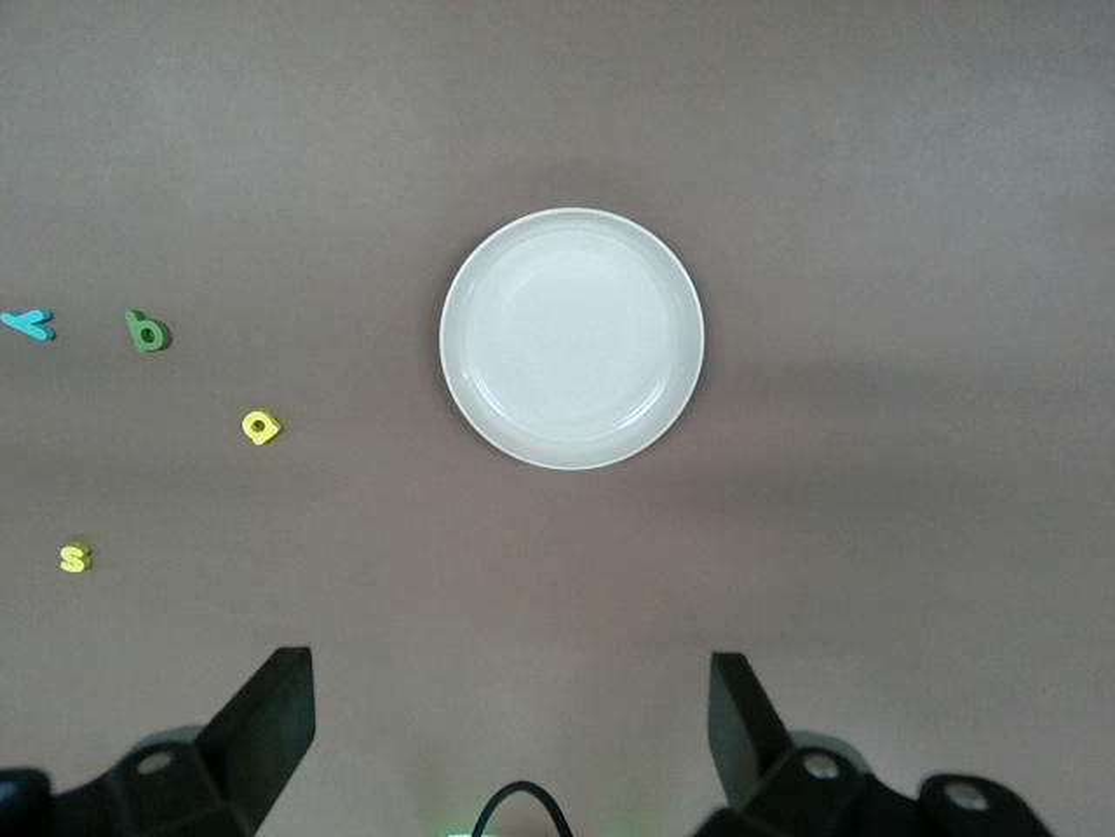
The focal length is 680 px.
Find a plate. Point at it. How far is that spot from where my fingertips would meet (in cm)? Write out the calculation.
Where the fingertips would meet: at (517, 666), depth ≈ 16.4 cm
Plate: at (570, 314), depth ≈ 51.8 cm
Forward = object depth - fingertip depth = 51.8 - 16.4 = 35.4 cm
Right of the fingertips ≈ 1.7 cm
Down from the fingertips ≈ -14.1 cm
Total distance = √(forward² + right² + down²) = √(35.4² + 1.7² + (-14.1)²) = 38.1 cm
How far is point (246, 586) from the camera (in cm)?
59.0
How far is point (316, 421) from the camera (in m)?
0.547
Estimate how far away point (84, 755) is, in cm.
64.0
